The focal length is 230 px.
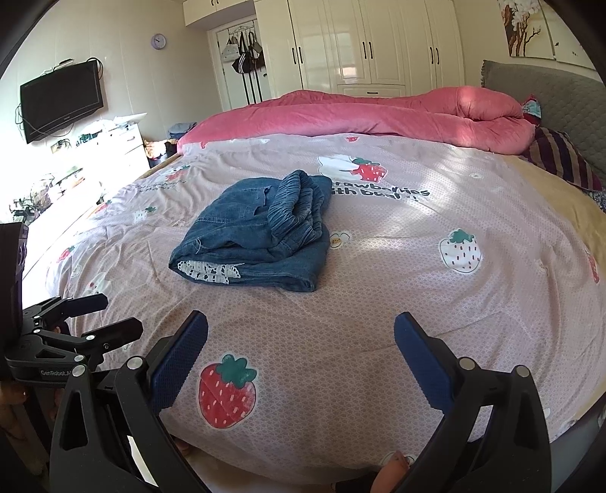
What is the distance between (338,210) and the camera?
333 millimetres

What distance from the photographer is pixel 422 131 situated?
0.60 meters

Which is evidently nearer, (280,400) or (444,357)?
(444,357)

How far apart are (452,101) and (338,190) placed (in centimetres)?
87.7

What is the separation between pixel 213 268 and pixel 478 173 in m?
0.53

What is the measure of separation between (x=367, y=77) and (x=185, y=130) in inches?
81.43

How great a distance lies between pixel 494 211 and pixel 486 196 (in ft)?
0.17

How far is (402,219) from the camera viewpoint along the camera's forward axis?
0.962 ft

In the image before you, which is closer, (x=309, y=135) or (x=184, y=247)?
(x=184, y=247)

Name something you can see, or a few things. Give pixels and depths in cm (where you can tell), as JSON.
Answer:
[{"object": "wall TV", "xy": [61, 99]}, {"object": "rolled pink duvet", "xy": [379, 114], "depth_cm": 62.9}, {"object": "cluttered dresser", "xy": [114, 148], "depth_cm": 113.6}]

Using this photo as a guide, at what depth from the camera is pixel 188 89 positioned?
7.059 ft

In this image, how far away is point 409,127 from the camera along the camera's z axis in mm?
611

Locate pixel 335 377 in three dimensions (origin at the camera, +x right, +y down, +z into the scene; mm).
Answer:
(26, 94, 153)

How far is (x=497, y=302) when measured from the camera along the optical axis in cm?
15.7

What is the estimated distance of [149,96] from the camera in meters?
1.62

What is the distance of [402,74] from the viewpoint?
1.86 m

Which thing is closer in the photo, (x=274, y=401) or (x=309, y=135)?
(x=274, y=401)

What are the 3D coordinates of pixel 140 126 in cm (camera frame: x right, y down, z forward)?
(-156.4, -120.6, 162.2)
